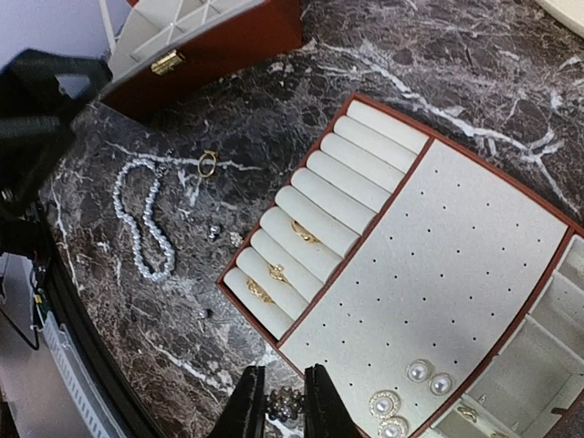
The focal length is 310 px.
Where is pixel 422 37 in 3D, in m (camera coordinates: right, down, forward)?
(0.105, -0.138, 0.194)

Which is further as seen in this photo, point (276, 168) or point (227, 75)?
point (227, 75)

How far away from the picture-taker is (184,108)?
0.992ft

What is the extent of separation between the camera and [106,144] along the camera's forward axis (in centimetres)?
37.4

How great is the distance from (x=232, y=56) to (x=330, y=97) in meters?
0.107

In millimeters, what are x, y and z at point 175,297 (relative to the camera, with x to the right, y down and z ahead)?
(-91, 65, 247)

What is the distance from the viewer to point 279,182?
0.223 m

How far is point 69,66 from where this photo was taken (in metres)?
0.130

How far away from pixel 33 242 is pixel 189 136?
0.364 m

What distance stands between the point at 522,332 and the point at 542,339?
0.041ft

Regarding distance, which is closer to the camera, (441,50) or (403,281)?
(403,281)

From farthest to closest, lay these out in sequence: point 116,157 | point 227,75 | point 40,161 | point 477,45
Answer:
1. point 116,157
2. point 227,75
3. point 477,45
4. point 40,161

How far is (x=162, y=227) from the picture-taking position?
0.273 metres

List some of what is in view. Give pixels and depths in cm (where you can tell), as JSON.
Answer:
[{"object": "cream slotted tray", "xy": [457, 265], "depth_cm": 13.6}, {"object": "open red-brown box", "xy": [219, 36], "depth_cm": 23.2}, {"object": "small dark beaded earring", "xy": [286, 401], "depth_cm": 7.6}, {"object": "gold ring", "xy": [206, 164]}]

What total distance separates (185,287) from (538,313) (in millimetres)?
243

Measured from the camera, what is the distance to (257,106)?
25.3 cm

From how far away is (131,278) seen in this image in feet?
0.923

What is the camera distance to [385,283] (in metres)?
0.151
